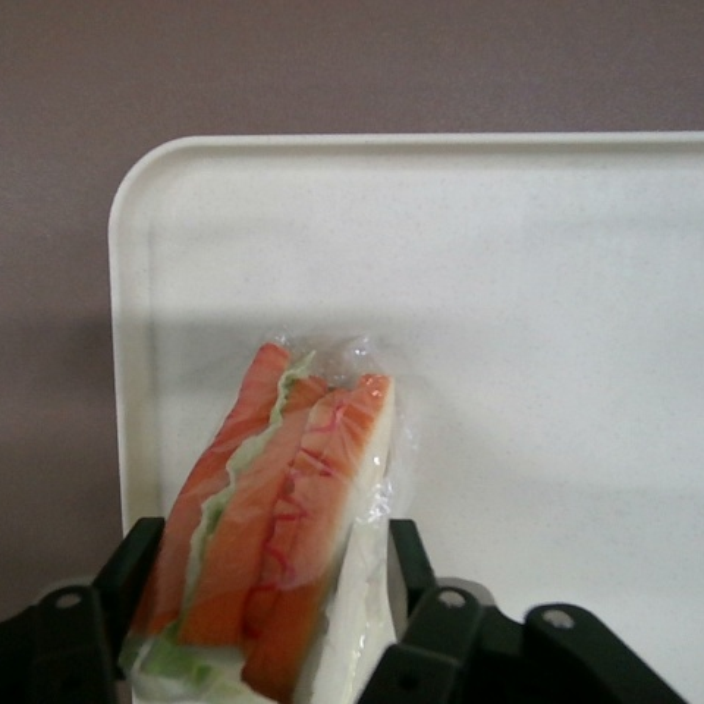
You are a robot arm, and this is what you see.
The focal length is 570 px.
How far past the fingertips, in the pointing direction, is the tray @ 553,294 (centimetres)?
5.1 cm
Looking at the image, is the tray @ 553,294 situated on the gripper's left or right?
Right
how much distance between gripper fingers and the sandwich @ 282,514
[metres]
0.029 m
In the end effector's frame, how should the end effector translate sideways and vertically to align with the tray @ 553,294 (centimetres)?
Right by 9.5 cm, then up by 6.8 cm
